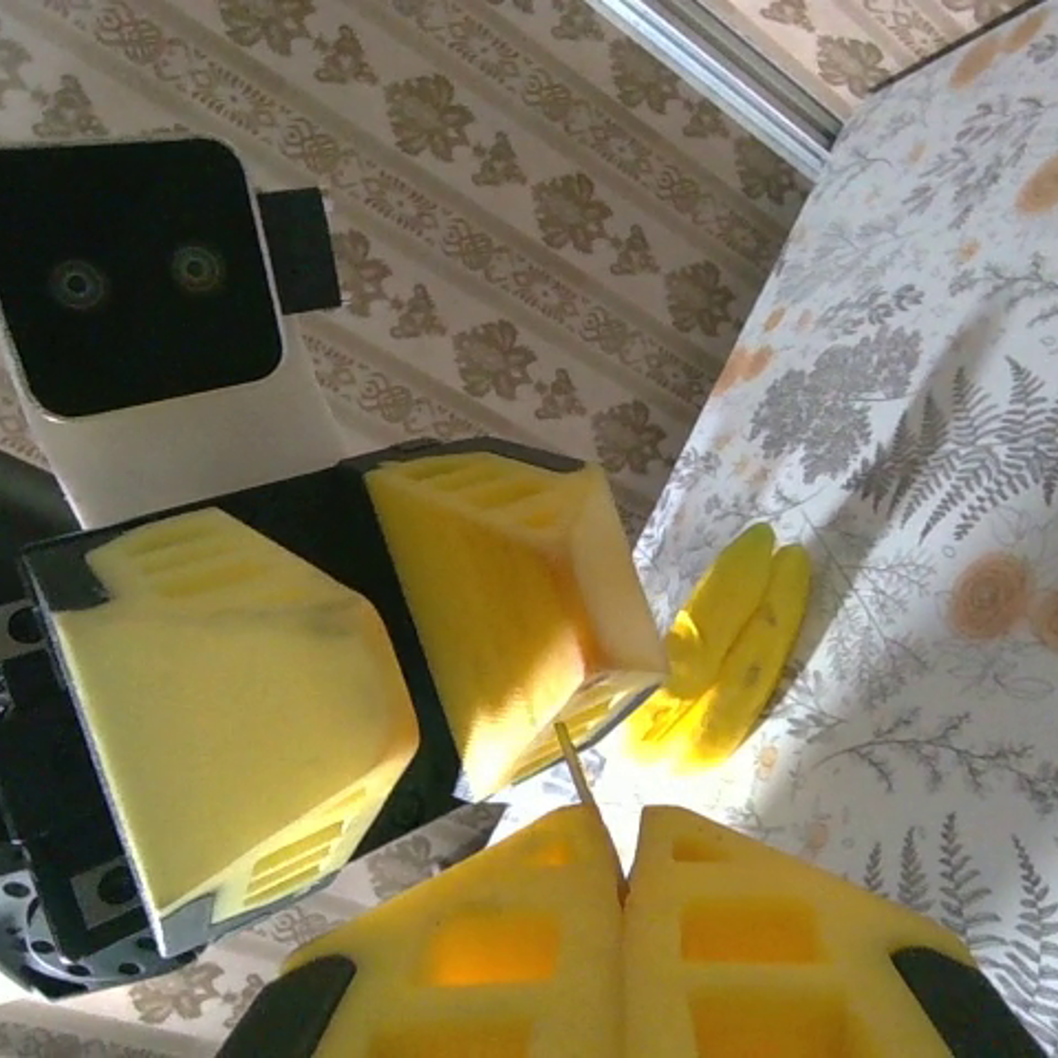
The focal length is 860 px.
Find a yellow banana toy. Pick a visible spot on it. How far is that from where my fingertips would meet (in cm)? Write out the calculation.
Where the fingertips would meet: at (621, 856), depth ~ 9.3 cm
Yellow banana toy: at (726, 635), depth ~ 44.4 cm
Ahead = object depth - fingertip depth = 44.4 - 9.3 = 35.1 cm
Right of the fingertips ~ 5.8 cm
Down from the fingertips ~ 2.0 cm
Total distance = sqrt(ahead**2 + right**2 + down**2) = sqrt(35.1**2 + 5.8**2 + 2.0**2) = 35.6 cm
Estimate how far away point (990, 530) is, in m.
0.380
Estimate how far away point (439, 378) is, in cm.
70.5
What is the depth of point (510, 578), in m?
0.107
